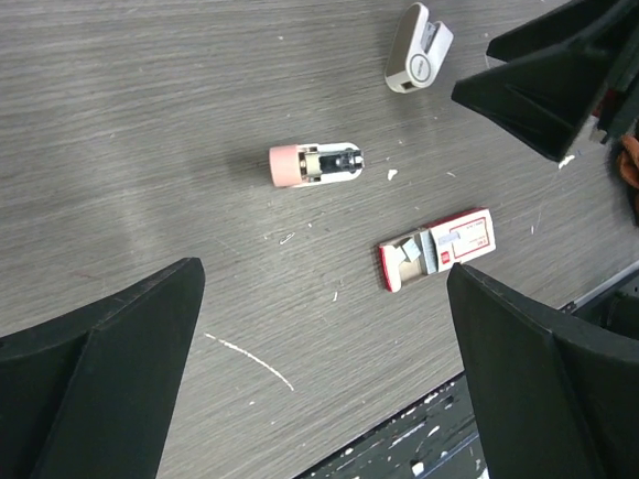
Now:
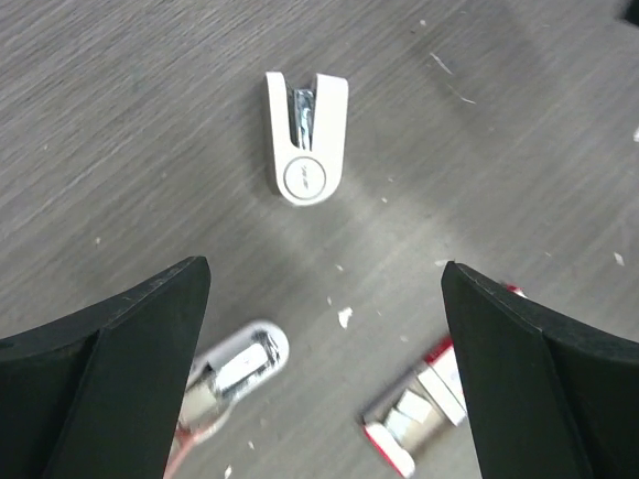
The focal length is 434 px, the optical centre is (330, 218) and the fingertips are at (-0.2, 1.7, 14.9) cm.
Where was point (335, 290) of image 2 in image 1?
[393, 154]
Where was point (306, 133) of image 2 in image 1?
[426, 46]
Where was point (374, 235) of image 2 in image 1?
[424, 134]
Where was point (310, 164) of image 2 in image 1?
[424, 61]
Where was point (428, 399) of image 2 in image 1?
[420, 249]
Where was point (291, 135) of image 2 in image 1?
[419, 43]
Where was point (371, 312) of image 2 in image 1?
[406, 180]
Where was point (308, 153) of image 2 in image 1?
[425, 55]
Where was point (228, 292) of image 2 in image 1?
[337, 117]
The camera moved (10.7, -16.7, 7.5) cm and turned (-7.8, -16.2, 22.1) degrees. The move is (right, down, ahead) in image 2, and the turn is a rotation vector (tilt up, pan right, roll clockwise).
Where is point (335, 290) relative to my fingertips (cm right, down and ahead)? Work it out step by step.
In image 1: (393, 154)
Lens distortion: small
With the camera's turn undone = (393, 154) rotated by (7.8, 16.2, -22.1) degrees = (483, 39)
Shift in y = 39 - 290 = -251 px
Pixels from centre = 39 - 218 = -179 px
Depth = (focal length * move down - pixels from centre * move ahead) / shift = (434 * (-16.7) - (-179) * 7.5) / (-251) = (-7247.8 - (-1342.5)) / (-251) = -5905.3 / (-251) = 23.5 cm
Right of the camera = (x - centre x) * depth / focal length = (335 - 330) * 23.5 / 434 = 0.3 cm
Down from the camera = (y - centre y) * depth / focal length = (290 - 218) * 23.5 / 434 = 3.9 cm
From the fingertips = (right, down, depth) - fingertips = (0.3, 3.9, 23.5) - (-0.2, 1.7, 14.9) = (0.5, 2.2, 8.6) cm
Would the fingertips close on that exact spot? no
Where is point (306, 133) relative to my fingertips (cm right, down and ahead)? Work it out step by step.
In image 1: (426, 46)
Lens distortion: small
With the camera's turn undone = (426, 46) rotated by (7.8, 16.2, -22.1) degrees = (476, -99)
Shift in y = -99 - 133 = -232 px
Pixels from centre = -99 - 218 = -317 px
Depth = (focal length * move down - pixels from centre * move ahead) / shift = (434 * (-16.7) - (-317) * 7.5) / (-232) = (-7247.8 - (-2377.5)) / (-232) = -4870.3 / (-232) = 21.0 cm
Right of the camera = (x - centre x) * depth / focal length = (306 - 330) * 21.0 / 434 = -1.2 cm
Down from the camera = (y - centre y) * depth / focal length = (133 - 218) * 21.0 / 434 = -4.1 cm
From the fingertips = (right, down, depth) - fingertips = (-1.2, -4.1, 21.0) - (-0.2, 1.7, 14.9) = (-1.0, -5.8, 6.1) cm
Would the fingertips close on that exact spot? no
